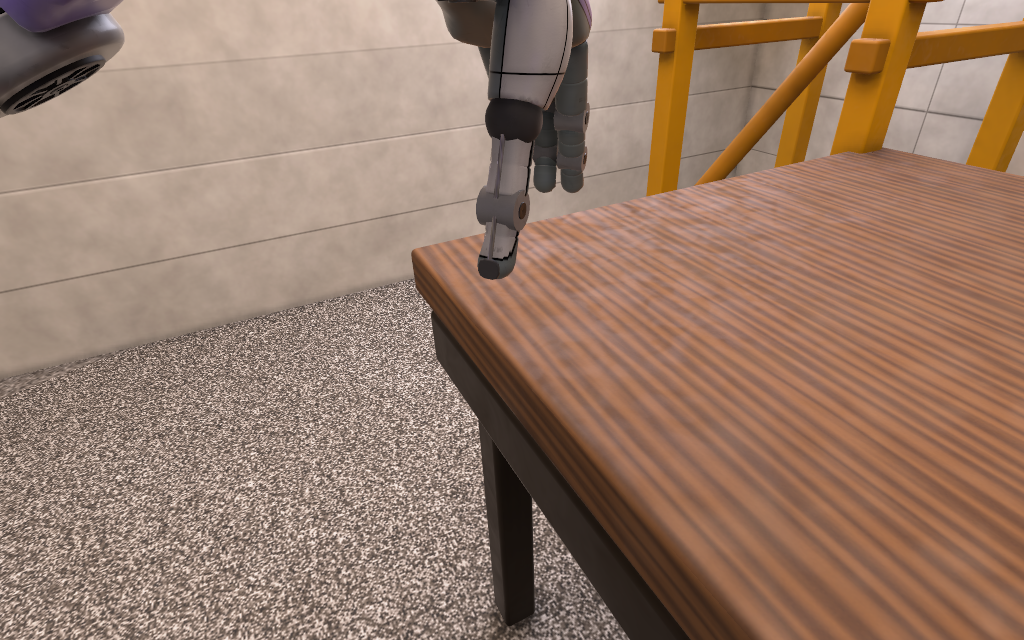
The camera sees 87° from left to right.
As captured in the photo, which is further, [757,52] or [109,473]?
[757,52]

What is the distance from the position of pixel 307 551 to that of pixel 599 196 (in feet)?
6.16

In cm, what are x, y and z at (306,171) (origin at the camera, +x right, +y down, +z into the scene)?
(-70.1, -50.7, 184.7)

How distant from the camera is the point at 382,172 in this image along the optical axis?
1966 millimetres

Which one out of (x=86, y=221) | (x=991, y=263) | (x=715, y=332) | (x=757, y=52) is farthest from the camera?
(x=757, y=52)

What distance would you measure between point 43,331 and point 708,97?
2.72 metres

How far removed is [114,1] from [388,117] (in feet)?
5.66

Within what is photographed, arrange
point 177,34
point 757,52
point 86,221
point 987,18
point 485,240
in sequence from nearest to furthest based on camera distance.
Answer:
1. point 485,240
2. point 177,34
3. point 86,221
4. point 987,18
5. point 757,52

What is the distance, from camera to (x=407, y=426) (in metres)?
1.46

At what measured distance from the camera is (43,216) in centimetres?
157.7

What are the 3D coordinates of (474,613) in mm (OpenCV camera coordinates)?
(-70, 547, 1009)

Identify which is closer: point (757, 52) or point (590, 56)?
point (590, 56)

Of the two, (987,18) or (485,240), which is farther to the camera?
(987,18)

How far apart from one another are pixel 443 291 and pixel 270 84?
4.826 feet

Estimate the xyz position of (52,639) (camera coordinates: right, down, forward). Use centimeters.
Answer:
(-84.6, 58.8, 99.7)

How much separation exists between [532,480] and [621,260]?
0.896 feet

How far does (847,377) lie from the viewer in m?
0.42

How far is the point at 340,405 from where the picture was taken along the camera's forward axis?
1541 mm

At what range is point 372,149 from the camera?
1.91m

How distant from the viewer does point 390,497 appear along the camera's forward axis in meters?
1.25

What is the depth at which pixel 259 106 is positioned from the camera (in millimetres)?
1699

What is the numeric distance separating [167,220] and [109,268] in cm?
23.4

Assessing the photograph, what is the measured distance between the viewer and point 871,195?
773 millimetres
